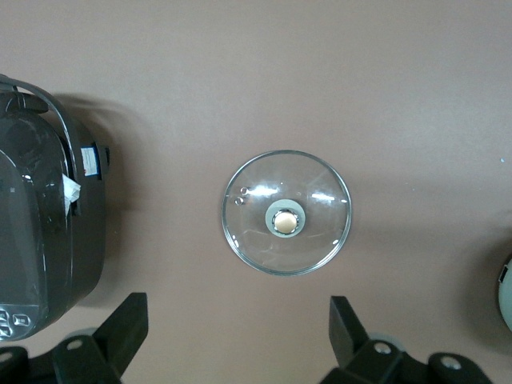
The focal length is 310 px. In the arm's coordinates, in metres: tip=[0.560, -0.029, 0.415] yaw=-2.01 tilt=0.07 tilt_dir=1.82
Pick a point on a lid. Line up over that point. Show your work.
Lid: pixel (286, 206)
Spot straight below the gripper: (264, 198)
Error right in the image ≈ 0.040 m
Error up in the image ≈ -0.009 m
Image right, in the arm's axes = (cos(yaw), sin(yaw)) = (cos(-2.01), sin(-2.01)) = (-0.425, -0.905)
Image up, in the arm's axes = (-sin(yaw), cos(yaw)) = (0.905, -0.425)
Move = error right × image right + error up × image up = 0.040 × (-0.425, -0.905) + (-0.009) × (0.905, -0.425) = (-0.025, -0.032) m
Goal = tip + move = (0.560, -0.029) + (-0.025, -0.032) = (0.535, -0.061) m
Length of the move = √((-0.025)² + (-0.032)²) = 0.041 m
Lined up before moving (within 0.02 m)? 0.041 ≥ 0.02, so no
